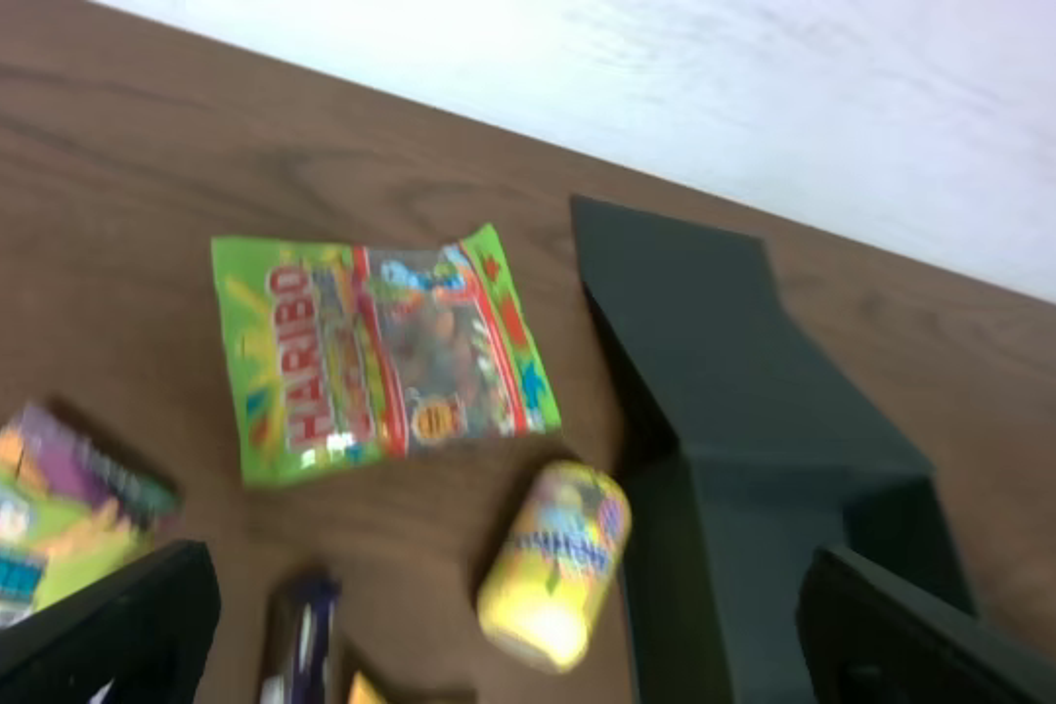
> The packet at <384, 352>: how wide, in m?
Approx. 0.177 m.
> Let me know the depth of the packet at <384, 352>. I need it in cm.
Approx. 36.4 cm.
